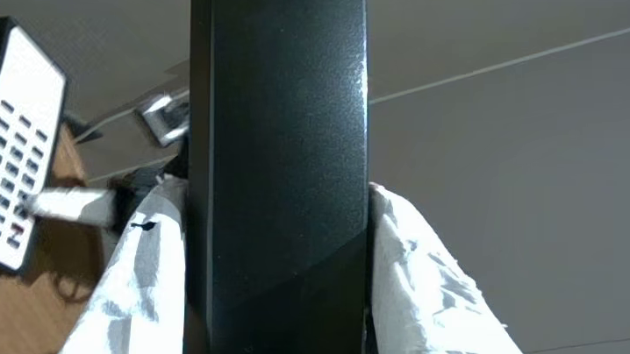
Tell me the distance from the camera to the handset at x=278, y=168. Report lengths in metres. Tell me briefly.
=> The depth of the handset at x=278, y=168 is 0.102 meters.
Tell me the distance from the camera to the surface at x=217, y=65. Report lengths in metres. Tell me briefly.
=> The depth of the surface at x=217, y=65 is 0.101 meters.
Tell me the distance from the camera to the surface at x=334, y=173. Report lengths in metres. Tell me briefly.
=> The depth of the surface at x=334, y=173 is 0.104 meters.
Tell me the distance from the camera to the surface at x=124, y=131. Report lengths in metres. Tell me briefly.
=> The depth of the surface at x=124, y=131 is 1.044 meters.
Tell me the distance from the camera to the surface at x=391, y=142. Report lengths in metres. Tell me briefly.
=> The depth of the surface at x=391, y=142 is 1.104 meters.
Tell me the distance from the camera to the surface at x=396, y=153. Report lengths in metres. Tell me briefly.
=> The depth of the surface at x=396, y=153 is 1.095 meters.
